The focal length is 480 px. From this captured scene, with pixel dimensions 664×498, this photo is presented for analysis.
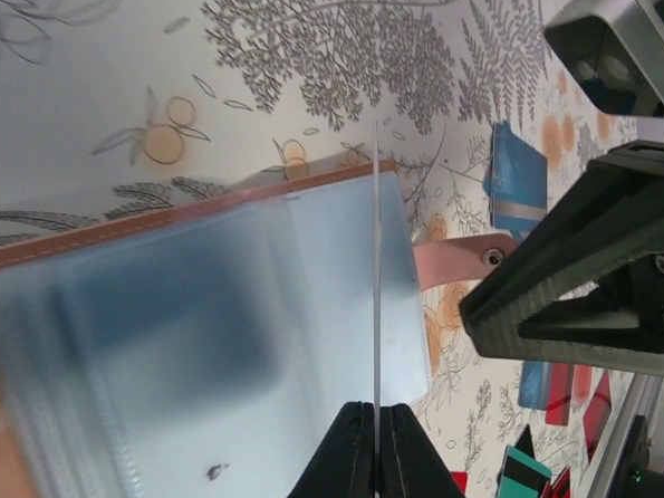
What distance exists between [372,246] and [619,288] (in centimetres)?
9.3

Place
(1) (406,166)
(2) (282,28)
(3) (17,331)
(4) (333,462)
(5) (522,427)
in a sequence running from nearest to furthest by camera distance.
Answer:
1. (4) (333,462)
2. (3) (17,331)
3. (2) (282,28)
4. (1) (406,166)
5. (5) (522,427)

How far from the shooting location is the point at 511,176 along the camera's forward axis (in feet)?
0.95

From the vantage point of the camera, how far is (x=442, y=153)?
9.26 inches

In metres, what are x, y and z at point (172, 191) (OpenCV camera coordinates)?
(-0.043, -0.016, 0.136)

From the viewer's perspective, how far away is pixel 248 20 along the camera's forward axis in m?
0.15

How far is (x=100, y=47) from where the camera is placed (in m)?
0.12

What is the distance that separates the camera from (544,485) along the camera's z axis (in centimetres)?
32.8

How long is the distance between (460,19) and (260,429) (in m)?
0.22

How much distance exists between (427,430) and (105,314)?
0.548ft

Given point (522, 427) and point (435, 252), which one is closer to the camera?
point (435, 252)

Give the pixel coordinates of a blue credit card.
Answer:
(377, 279)

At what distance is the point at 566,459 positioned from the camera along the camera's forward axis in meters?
0.37

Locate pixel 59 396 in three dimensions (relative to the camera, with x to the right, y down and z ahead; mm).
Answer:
(-57, 31, 106)

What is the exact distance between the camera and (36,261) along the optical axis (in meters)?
0.11

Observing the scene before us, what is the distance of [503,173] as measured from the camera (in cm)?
28.0

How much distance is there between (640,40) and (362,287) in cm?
11.6

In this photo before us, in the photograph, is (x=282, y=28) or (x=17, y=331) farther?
(x=282, y=28)
